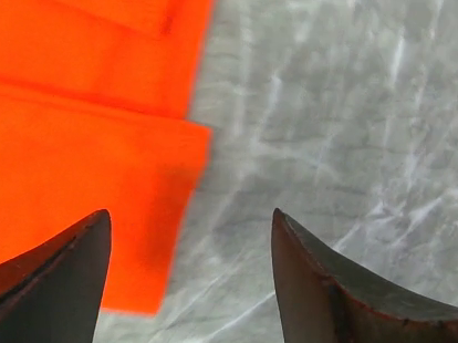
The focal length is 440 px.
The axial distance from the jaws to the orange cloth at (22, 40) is 5.9cm.
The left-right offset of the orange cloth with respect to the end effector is 6.3cm to the left.
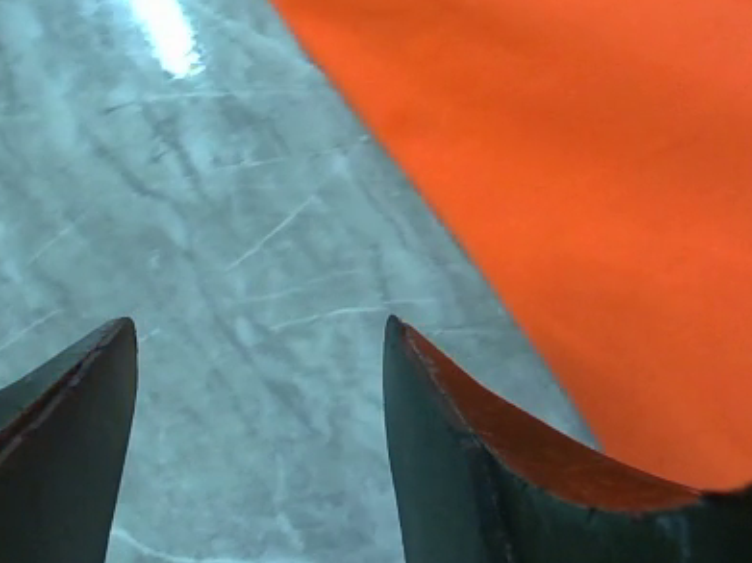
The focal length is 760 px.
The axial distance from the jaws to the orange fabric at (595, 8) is 9.0cm.
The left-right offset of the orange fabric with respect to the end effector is 8.5cm to the right.
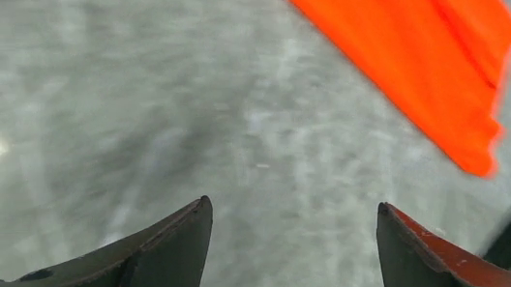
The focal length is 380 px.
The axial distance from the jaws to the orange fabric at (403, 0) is 30.6cm.
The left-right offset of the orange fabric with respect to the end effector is 10.1cm to the right.
